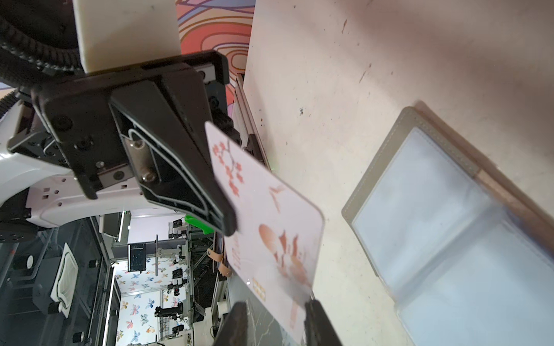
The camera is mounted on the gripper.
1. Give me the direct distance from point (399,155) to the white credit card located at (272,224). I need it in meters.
Roughly 0.124 m.
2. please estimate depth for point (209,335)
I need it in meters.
Roughly 0.943 m.
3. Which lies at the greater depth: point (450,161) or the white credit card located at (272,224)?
Point (450,161).
